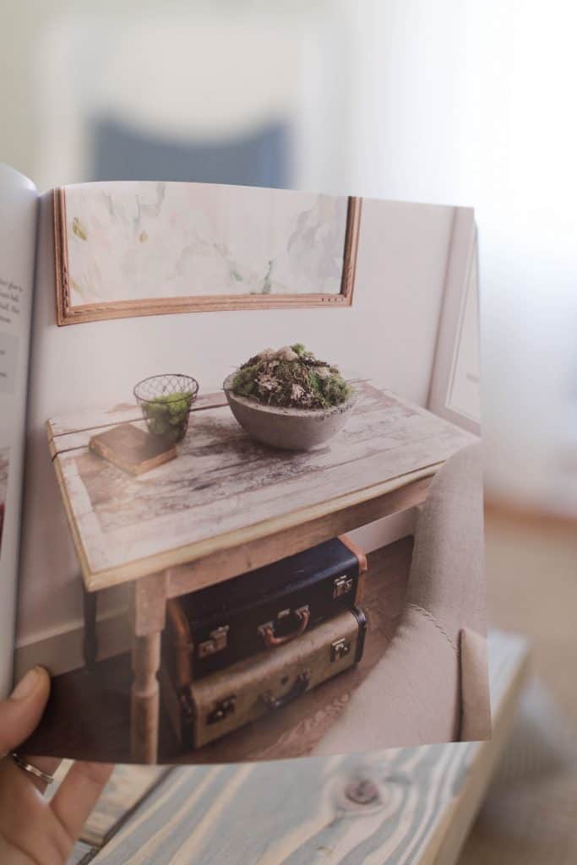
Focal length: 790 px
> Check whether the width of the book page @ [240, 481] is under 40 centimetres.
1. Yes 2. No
1. Yes
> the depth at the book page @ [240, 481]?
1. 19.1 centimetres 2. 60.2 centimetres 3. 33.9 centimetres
3. 33.9 centimetres
